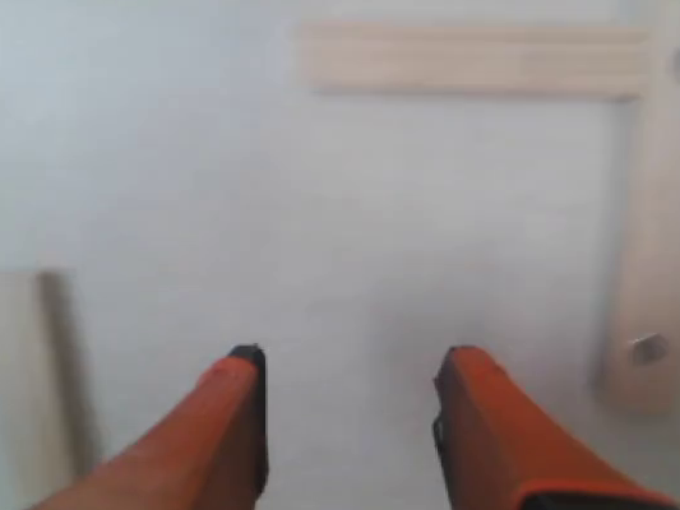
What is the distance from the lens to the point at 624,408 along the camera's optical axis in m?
0.167

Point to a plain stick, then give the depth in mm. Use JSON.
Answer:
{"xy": [470, 56], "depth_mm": 149}

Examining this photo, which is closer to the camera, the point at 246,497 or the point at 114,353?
the point at 246,497

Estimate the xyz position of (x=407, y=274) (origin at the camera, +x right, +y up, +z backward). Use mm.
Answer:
(18, -5, -166)

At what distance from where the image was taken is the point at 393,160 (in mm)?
161

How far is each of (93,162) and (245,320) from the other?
0.058m

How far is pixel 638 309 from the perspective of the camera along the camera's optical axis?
160 mm

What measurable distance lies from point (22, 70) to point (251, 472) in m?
0.123

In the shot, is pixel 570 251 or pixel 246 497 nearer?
pixel 246 497

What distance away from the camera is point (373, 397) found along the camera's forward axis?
0.568 ft

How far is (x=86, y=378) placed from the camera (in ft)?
0.586

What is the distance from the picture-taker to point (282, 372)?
17.4cm

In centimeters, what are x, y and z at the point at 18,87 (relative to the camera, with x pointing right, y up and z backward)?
(-8.4, 4.4, -16.7)

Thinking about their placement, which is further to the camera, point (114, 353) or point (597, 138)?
point (114, 353)

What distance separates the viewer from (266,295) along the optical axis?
17.1 centimetres

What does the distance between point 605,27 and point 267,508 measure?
154 mm

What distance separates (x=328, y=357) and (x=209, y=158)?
62 millimetres

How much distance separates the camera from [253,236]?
0.552ft
